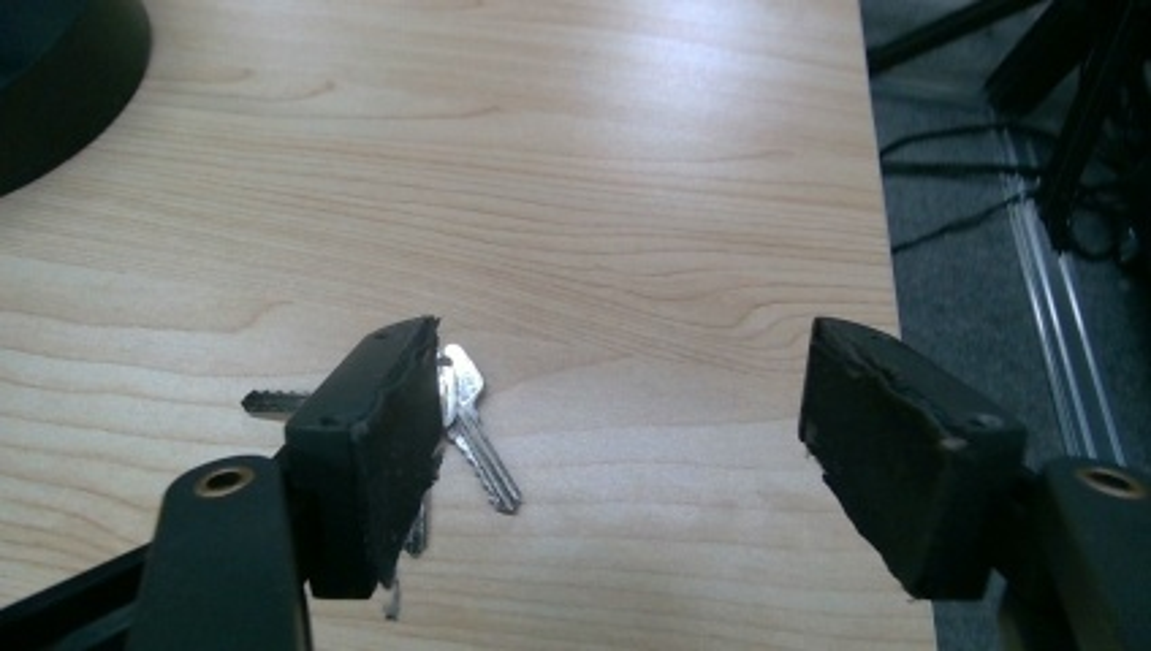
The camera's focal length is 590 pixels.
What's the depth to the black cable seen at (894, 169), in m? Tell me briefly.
Approximately 1.106 m.
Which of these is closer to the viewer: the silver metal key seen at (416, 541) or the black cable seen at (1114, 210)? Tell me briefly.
Going with the silver metal key.
